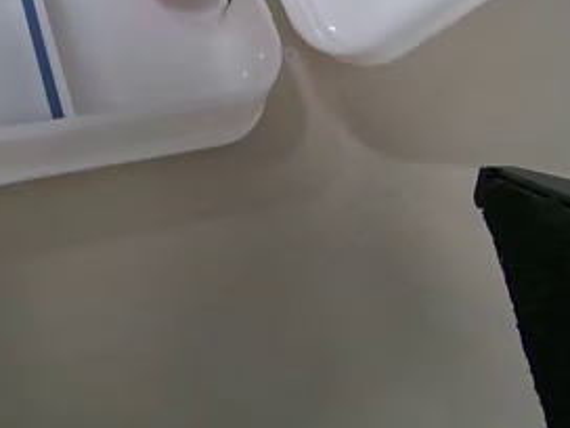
Operator: the point at (413, 177) further from lens than the point at (130, 147)
Robot: yes
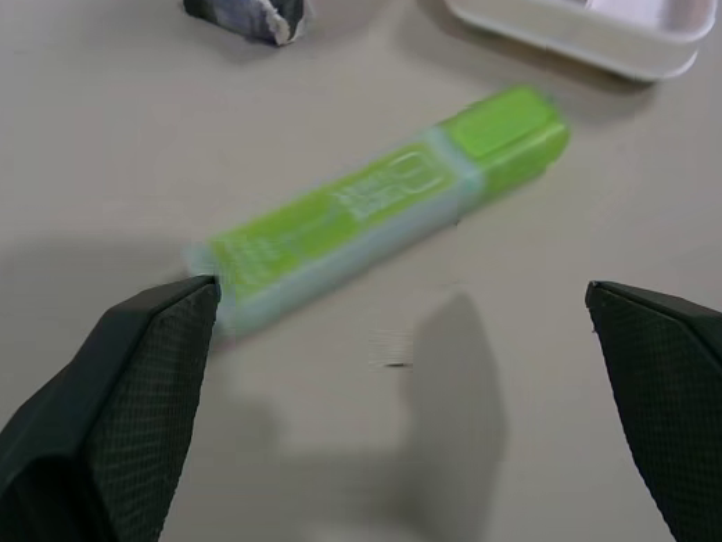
Operator: the point at (293, 471) further from lens than the point at (153, 15)
Robot: no
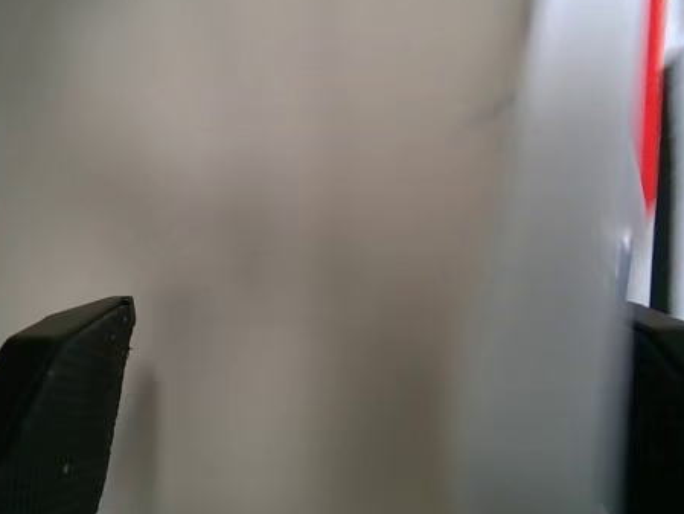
Operator: the point at (217, 276) further from lens than the point at (6, 417)
Robot: yes
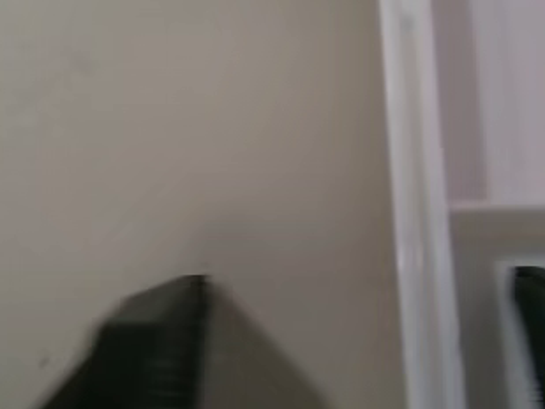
Operator: the point at (424, 372) further from lens than the point at (286, 41)
Robot: no
